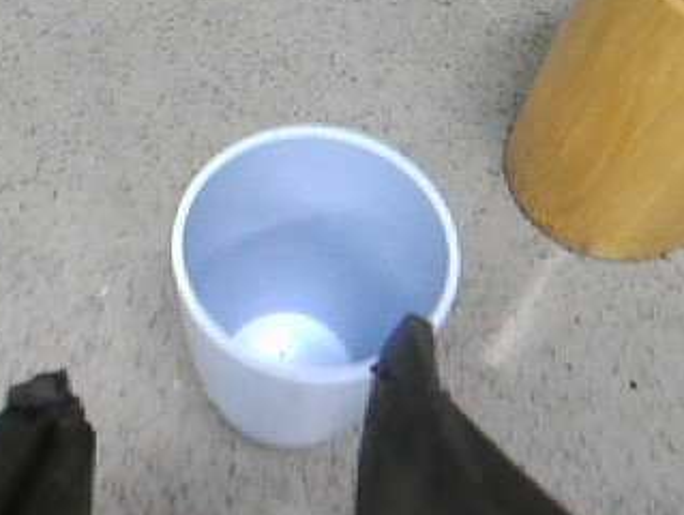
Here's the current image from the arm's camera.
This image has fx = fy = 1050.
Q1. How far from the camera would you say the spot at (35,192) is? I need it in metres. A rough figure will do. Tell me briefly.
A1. I'd say 0.40 metres.

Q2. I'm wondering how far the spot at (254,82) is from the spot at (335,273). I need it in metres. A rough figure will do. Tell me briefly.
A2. roughly 0.12 metres

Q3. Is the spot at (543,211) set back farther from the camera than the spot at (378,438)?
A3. Yes

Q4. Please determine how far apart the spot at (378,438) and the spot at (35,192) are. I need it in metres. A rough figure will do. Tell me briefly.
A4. 0.31 metres

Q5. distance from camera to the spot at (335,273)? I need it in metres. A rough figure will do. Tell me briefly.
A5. About 0.36 metres.

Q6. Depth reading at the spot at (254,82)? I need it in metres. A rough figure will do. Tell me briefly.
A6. Somewhere near 0.44 metres.

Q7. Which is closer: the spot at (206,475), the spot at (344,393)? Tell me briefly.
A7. The spot at (344,393) is closer.

